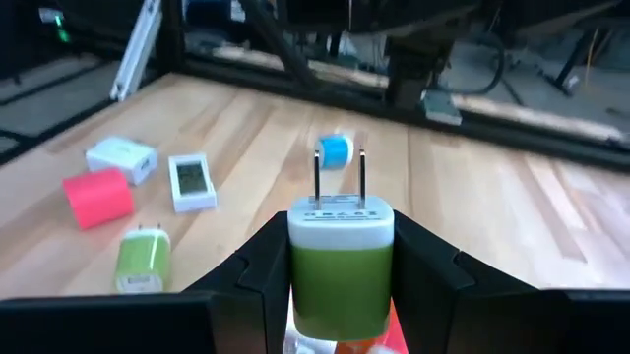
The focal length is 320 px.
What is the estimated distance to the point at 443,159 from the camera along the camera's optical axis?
41.0 centimetres

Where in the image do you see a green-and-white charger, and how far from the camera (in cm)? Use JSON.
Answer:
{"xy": [339, 260], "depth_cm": 8.4}

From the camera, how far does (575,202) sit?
37.3 centimetres

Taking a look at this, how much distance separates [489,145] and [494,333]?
1.557ft

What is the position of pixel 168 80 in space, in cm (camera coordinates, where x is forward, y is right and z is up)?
(48.4, -21.9, 14.2)

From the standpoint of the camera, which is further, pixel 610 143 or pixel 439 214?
pixel 610 143

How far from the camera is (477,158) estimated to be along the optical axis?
16.72 inches

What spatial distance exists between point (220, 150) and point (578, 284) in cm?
36.1

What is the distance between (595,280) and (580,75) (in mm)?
4303

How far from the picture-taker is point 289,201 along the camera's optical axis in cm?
30.7

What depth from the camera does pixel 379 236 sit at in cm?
8.3

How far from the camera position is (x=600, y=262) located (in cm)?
29.9

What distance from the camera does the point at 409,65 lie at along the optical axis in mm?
423

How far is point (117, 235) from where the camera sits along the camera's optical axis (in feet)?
0.81

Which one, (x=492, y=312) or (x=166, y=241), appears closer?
(x=492, y=312)

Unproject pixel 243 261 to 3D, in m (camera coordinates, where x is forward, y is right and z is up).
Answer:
(0.071, -0.015, -0.019)

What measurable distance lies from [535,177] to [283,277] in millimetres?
435
